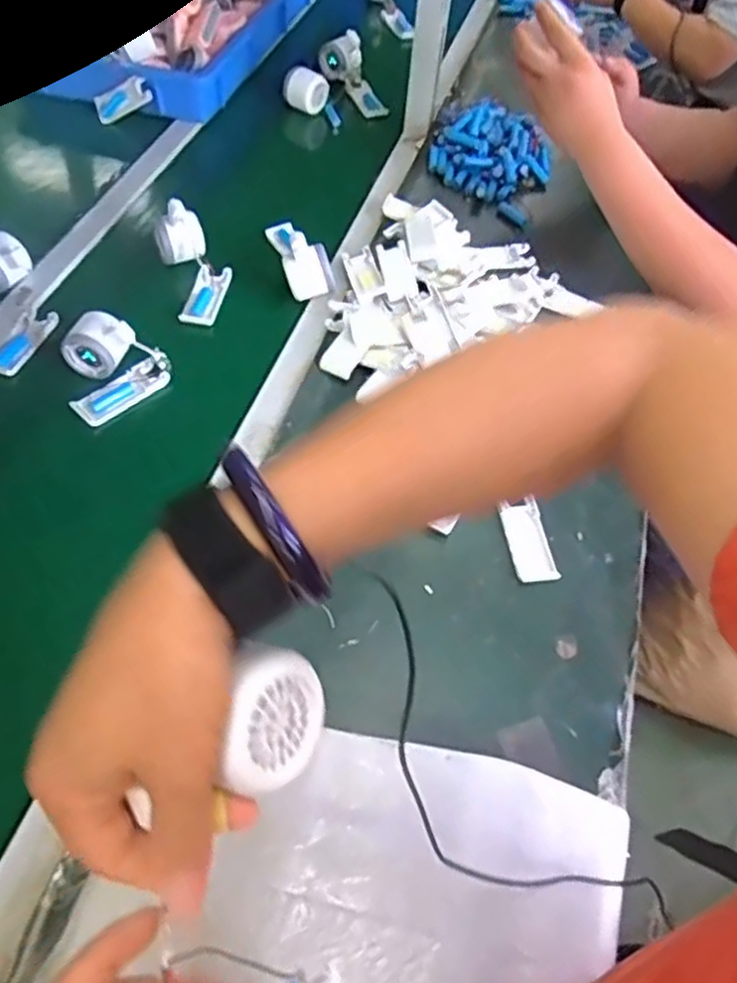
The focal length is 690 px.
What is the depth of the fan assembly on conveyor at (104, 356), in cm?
76.5
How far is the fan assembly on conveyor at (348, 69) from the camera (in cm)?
117.1
